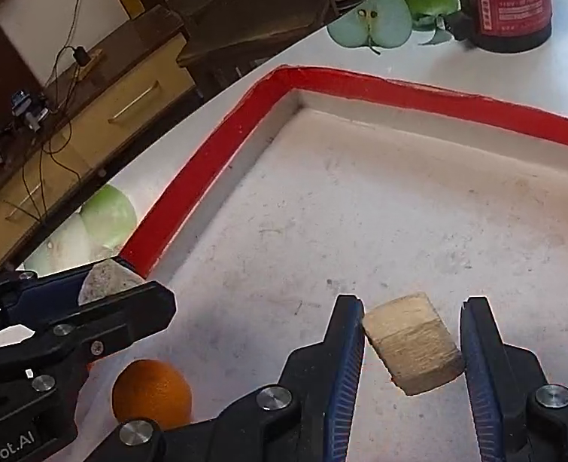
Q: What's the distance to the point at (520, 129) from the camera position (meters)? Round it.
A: 0.18
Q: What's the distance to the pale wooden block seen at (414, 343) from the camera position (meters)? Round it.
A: 0.10
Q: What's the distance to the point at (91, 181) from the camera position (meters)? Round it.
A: 1.71
